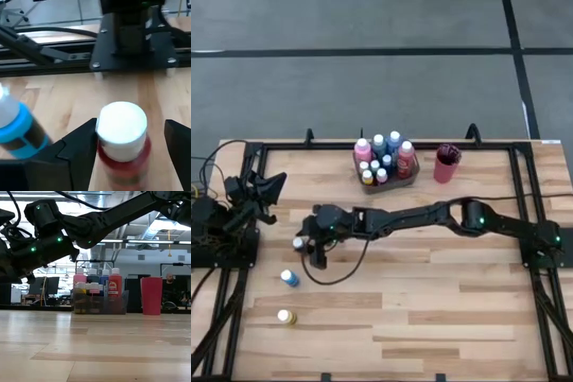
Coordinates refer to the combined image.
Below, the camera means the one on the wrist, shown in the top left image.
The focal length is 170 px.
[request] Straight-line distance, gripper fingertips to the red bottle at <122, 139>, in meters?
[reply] 0.028 m
